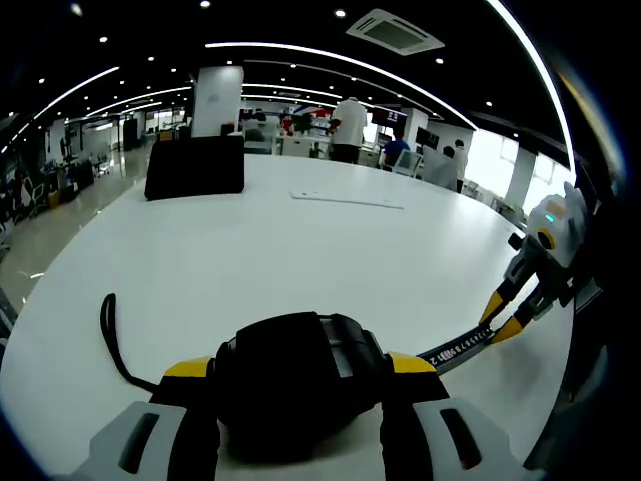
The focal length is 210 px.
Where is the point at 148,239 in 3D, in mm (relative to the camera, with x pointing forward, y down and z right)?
(241, -18, -228)

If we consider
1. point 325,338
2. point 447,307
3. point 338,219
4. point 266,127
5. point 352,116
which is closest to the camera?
point 325,338

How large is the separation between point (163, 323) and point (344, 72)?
5.754m

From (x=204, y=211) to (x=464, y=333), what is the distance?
409mm

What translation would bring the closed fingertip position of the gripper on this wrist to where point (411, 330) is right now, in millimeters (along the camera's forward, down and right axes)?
(66, 18, 97)

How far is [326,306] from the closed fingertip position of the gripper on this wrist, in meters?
0.084

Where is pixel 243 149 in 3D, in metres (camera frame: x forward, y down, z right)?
(0.424, -0.231, -0.145)

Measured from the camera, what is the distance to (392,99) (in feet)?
16.324

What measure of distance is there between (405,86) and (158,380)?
6.241 meters

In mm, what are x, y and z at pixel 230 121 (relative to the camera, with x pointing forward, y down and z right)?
(4007, -3016, -1791)

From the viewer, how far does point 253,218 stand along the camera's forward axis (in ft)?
1.061

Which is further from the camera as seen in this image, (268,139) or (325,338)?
(268,139)

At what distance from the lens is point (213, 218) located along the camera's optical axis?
30.7 centimetres

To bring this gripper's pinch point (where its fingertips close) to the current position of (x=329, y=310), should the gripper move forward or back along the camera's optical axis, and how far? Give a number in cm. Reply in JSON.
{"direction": "forward", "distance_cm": 7.9}

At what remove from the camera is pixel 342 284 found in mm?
227

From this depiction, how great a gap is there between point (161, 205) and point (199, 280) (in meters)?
0.241

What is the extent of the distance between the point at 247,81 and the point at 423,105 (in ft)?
16.659

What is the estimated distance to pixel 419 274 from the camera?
25.9 centimetres

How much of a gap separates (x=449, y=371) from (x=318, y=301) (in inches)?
5.81

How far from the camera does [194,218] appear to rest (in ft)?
0.991

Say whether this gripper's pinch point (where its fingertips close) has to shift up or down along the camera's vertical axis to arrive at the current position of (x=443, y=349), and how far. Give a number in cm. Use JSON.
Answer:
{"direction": "down", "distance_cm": 3.4}

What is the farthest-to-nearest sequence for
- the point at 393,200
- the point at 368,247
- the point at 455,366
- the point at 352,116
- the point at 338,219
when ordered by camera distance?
the point at 352,116 > the point at 393,200 > the point at 338,219 > the point at 368,247 > the point at 455,366

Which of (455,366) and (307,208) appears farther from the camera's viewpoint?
(307,208)

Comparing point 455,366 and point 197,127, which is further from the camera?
point 197,127

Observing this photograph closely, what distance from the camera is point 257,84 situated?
15.142ft

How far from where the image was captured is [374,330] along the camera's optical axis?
0.588ft

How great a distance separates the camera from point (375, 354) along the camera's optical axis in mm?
84
